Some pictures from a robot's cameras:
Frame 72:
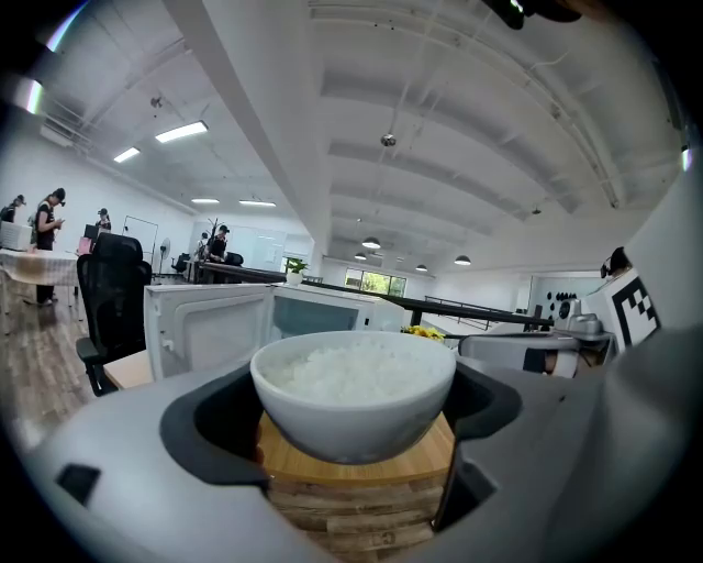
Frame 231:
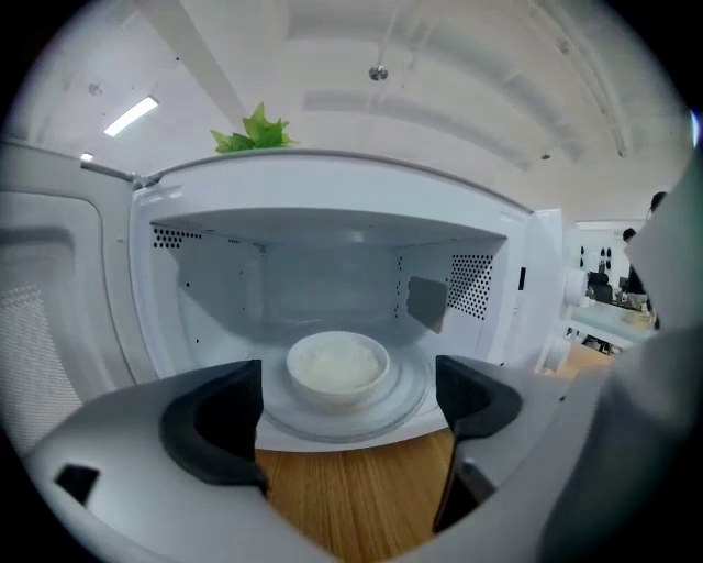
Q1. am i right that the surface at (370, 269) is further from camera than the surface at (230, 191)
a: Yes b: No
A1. a: Yes

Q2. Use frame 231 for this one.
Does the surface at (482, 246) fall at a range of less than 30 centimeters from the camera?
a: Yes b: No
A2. a: Yes

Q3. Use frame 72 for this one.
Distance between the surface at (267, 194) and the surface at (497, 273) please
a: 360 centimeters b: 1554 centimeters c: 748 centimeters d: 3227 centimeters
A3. c: 748 centimeters

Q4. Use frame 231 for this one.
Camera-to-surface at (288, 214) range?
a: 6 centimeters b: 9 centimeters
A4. b: 9 centimeters

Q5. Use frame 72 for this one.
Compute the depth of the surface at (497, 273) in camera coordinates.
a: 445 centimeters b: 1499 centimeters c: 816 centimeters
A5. a: 445 centimeters

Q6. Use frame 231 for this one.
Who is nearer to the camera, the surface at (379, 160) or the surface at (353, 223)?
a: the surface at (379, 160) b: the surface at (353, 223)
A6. a: the surface at (379, 160)

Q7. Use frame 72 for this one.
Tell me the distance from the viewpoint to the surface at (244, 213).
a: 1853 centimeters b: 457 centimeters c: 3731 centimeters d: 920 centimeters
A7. b: 457 centimeters

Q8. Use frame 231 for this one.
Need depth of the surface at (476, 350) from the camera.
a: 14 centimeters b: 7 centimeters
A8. a: 14 centimeters

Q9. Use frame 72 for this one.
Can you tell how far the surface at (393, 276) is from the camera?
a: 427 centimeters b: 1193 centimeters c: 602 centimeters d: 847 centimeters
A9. c: 602 centimeters

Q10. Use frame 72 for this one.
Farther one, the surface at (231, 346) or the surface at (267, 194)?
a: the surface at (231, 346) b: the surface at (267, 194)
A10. b: the surface at (267, 194)

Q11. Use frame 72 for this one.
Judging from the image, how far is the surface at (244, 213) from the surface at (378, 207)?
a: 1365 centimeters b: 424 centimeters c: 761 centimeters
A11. b: 424 centimeters

